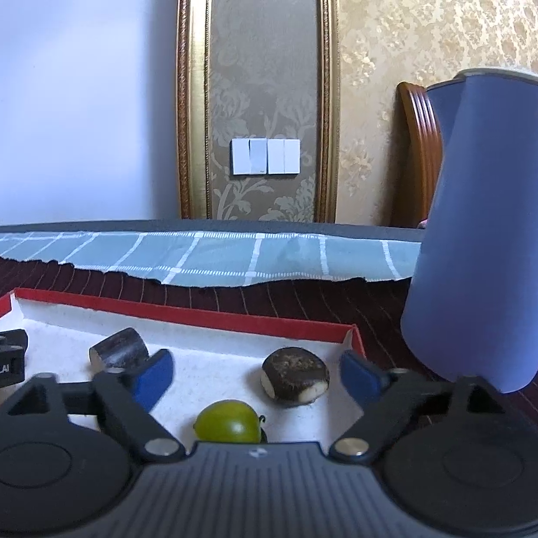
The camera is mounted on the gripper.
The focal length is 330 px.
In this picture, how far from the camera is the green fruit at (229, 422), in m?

Close to 0.146 meters.

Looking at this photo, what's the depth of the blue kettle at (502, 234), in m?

Estimated at 0.163 meters.

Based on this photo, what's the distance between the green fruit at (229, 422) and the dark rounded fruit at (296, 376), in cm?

Just about 5.6 centimeters.

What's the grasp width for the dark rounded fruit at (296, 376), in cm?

The dark rounded fruit at (296, 376): about 4.3 centimeters.

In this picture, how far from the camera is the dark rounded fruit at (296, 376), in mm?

Close to 187 millimeters.

